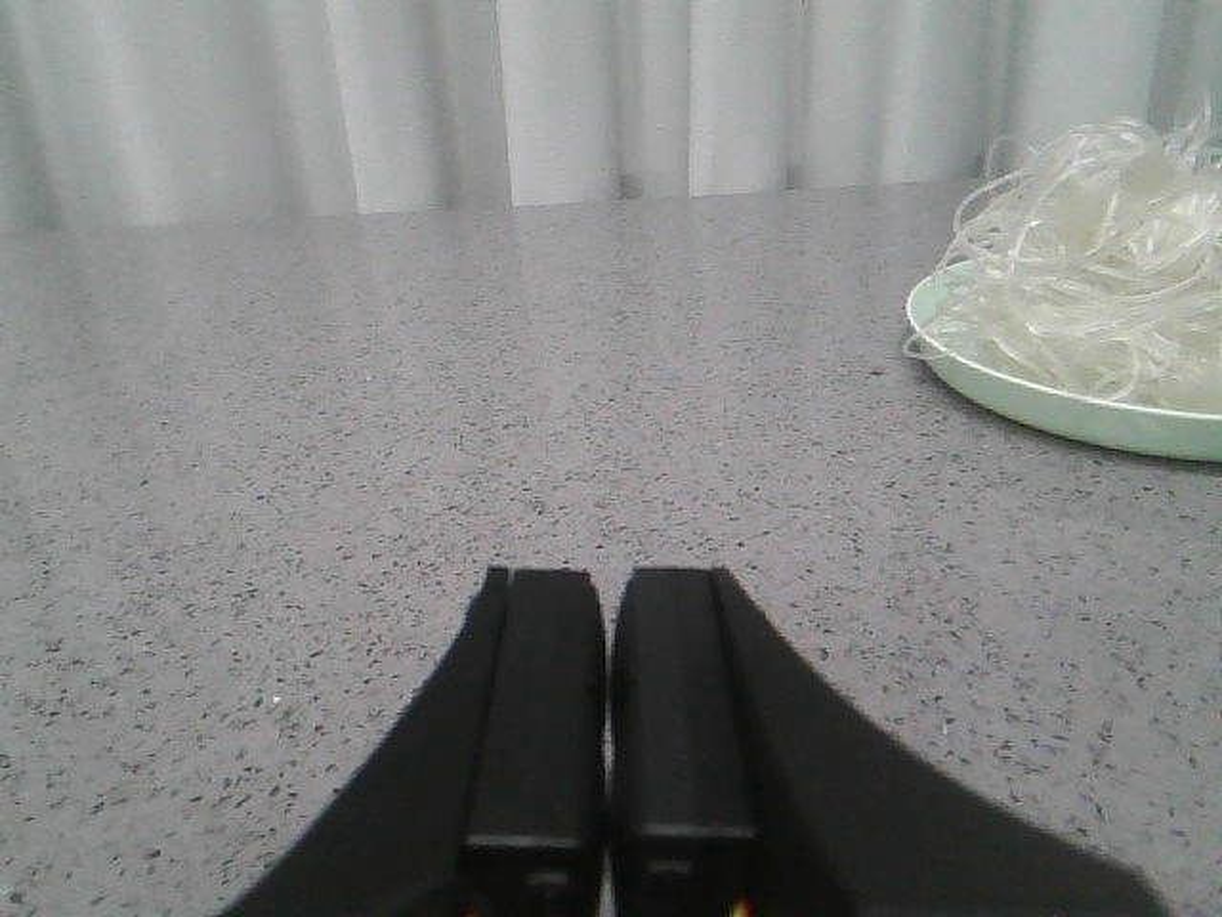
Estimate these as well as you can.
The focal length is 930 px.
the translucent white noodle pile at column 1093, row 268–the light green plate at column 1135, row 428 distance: 2.1 inches
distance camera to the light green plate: 11.4 inches
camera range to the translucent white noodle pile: 11.8 inches
